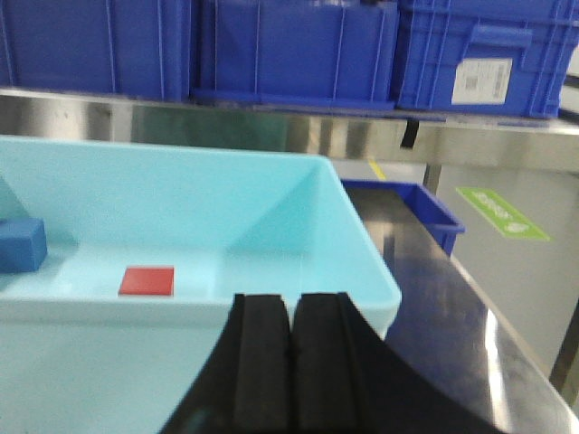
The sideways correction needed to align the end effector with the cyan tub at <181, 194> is four inches left.
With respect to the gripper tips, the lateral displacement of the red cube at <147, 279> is four inches left.
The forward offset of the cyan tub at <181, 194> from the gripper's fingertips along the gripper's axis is twelve inches.
